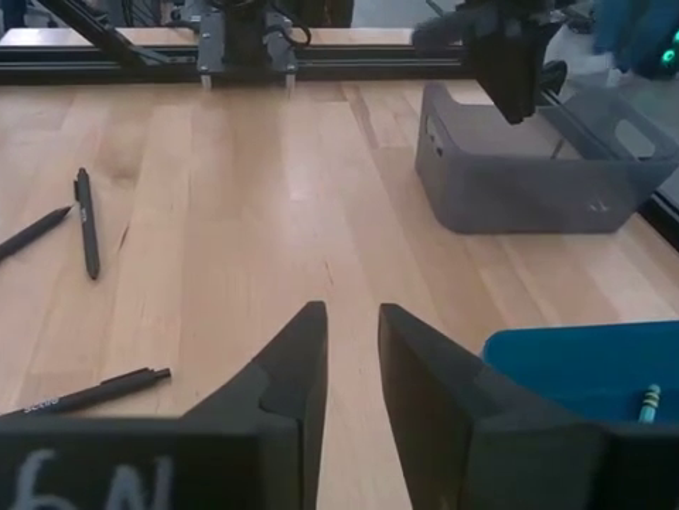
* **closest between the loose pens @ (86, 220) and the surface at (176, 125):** loose pens @ (86, 220)
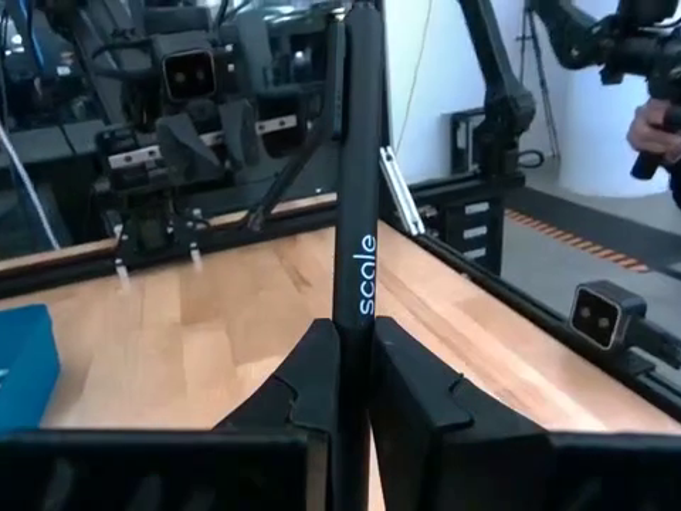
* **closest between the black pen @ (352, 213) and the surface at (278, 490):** surface at (278, 490)
